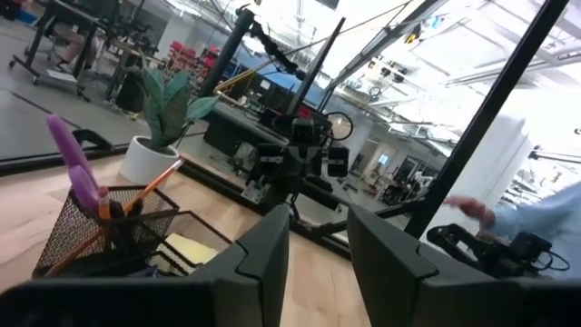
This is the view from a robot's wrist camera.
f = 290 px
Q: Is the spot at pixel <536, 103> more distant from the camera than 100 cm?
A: Yes
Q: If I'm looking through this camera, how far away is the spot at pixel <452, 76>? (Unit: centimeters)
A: Estimated at 407.9 cm.
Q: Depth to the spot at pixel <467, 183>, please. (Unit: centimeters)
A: That's 327.1 cm.
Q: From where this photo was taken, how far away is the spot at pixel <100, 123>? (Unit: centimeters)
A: I'd say 264.7 cm.
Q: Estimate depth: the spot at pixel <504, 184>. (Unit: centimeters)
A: Maybe 323.3 cm.
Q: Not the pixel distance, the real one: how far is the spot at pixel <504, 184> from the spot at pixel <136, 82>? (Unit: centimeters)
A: roughly 415.0 cm
